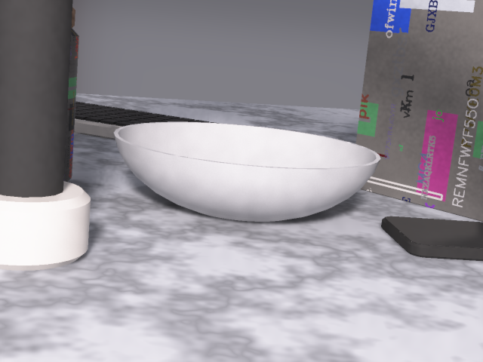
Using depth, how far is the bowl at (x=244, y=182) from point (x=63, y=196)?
0.118m
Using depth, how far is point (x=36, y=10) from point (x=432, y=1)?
0.347m
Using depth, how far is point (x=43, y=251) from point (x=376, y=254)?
0.202m
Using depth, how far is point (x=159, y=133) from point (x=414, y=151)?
0.205m
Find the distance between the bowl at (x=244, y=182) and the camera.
0.473m
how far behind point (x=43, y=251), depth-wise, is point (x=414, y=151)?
0.245m
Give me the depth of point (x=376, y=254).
0.479m
